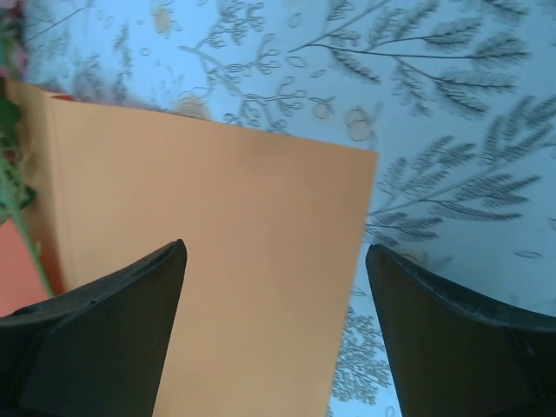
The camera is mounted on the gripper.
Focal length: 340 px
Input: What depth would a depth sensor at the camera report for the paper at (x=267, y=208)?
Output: Roughly 18.1cm
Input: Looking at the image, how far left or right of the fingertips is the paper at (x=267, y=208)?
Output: 0.5cm left
